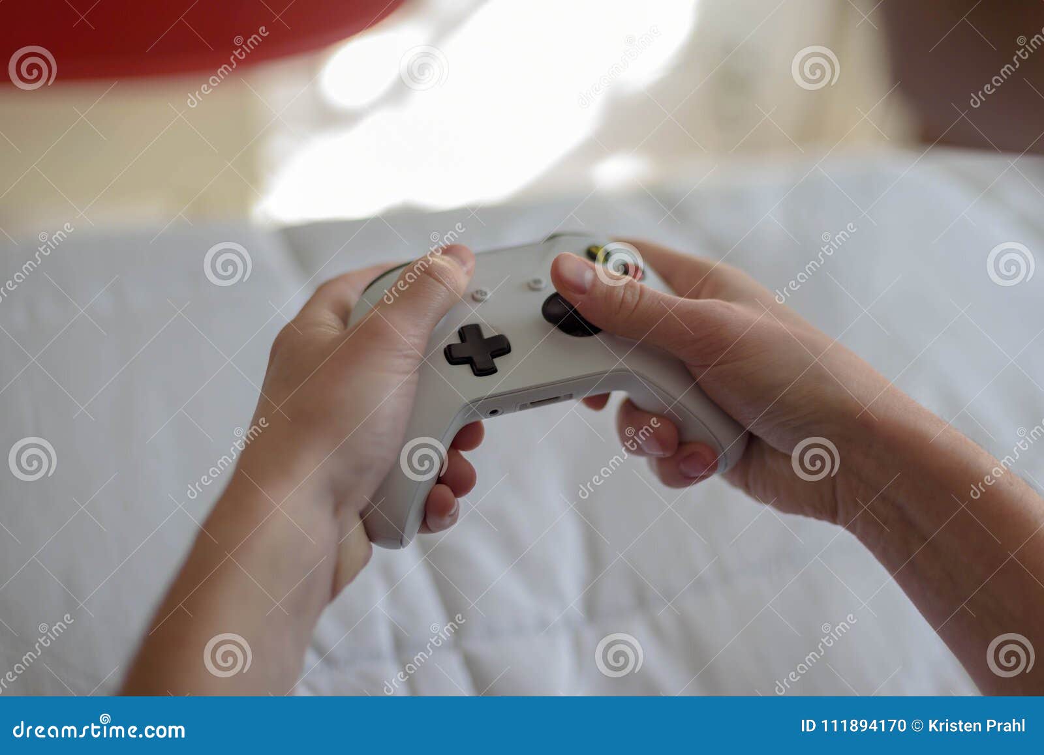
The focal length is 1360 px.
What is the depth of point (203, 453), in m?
0.59
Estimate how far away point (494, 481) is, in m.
0.59
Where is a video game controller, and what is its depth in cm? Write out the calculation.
Pixel: (527, 368)
Edge pixels: (415, 403), (668, 290)
Span in pixels = sqrt((668 - 415)^2 + (403 - 290)^2) = 277 px
True span ≈ 10.8 cm
Depth = focal length * true span / span in pixels = 1360 * 10.8 / 277 = 53.0 cm
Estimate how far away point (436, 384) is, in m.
0.52
